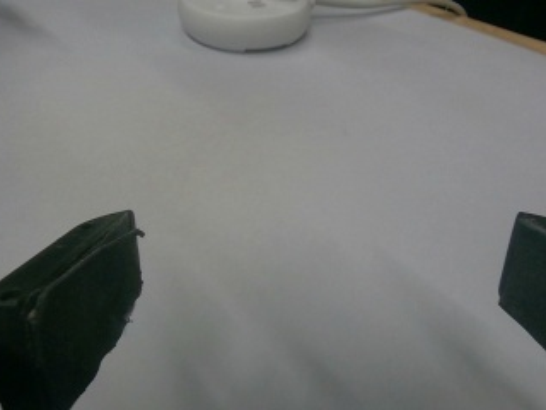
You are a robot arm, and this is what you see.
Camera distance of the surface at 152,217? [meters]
0.18
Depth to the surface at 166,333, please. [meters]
0.14
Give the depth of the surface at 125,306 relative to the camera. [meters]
0.08
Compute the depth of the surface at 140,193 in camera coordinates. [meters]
0.19
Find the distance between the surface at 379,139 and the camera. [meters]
0.24
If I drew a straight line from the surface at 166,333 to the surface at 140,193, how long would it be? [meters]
0.08
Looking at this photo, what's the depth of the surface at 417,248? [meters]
0.18
